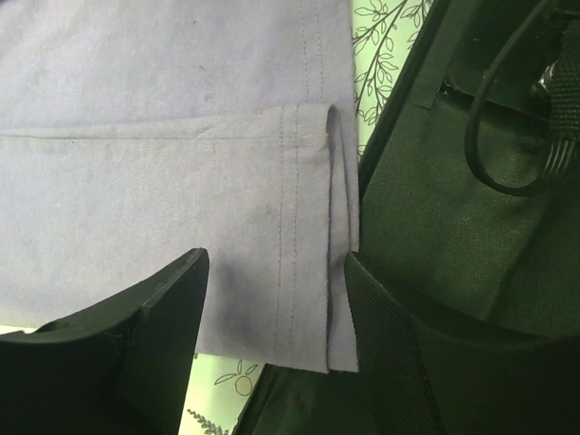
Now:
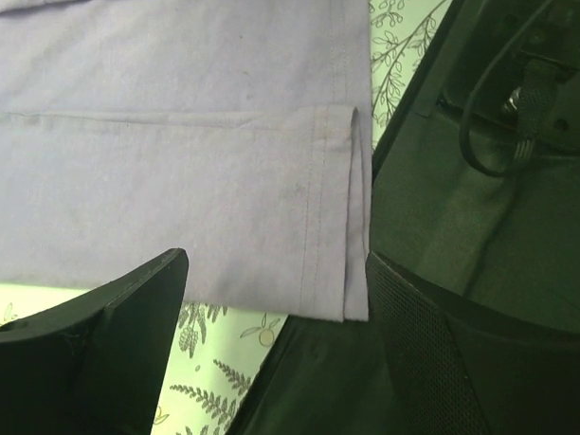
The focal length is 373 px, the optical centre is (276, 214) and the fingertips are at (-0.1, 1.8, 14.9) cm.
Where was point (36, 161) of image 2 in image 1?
out of view
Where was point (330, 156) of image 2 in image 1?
[304, 170]
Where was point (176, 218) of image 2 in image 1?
[135, 249]
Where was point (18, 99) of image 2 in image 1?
out of view
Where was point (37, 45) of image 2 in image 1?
out of view
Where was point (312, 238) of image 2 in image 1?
[287, 272]
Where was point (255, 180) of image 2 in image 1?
[218, 201]
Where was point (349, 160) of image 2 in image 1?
[328, 173]
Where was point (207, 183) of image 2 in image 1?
[165, 206]
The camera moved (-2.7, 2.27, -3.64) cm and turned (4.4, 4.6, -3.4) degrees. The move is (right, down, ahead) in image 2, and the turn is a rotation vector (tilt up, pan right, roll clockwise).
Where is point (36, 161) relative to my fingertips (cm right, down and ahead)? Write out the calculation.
In image 1: out of view, so can't triangulate
Depth ~ 22.5 cm
Right of the camera ~ -14.7 cm
Down from the camera ~ -3.3 cm
From the fingertips = (right, down, depth) - fingertips = (-14.7, -3.3, 22.5) - (-0.1, 1.8, 14.9) = (-14.6, -5.1, 7.6) cm
Between the fingers? no
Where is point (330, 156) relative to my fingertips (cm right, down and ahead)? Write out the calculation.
In image 1: (304, 170)
Lens distortion: small
Corrected for the turn = (304, 170) rotated by (-4.4, -4.6, 3.4) degrees = (276, 200)
Shift in x = 276 - 330 = -54 px
Pixels from centre = 276 - 276 = 0 px
Depth = (focal length * move right - pixels from centre * move ahead) / shift = (373 * (-2.7) - 0 * (-3.64)) / (-54) = (-1007.1 - 0) / (-54) = -1007.1 / (-54) = 18.7 cm
Right of the camera = (x - centre x) * depth / focal length = (330 - 276) * 18.7 / 373 = 2.7 cm
Down from the camera = (y - centre y) * depth / focal length = (156 - 214) * 18.7 / 373 = -2.9 cm
From the fingertips = (right, down, depth) - fingertips = (2.7, -2.9, 18.7) - (-0.1, 1.8, 14.9) = (2.8, -4.7, 3.8) cm
Between the fingers? no
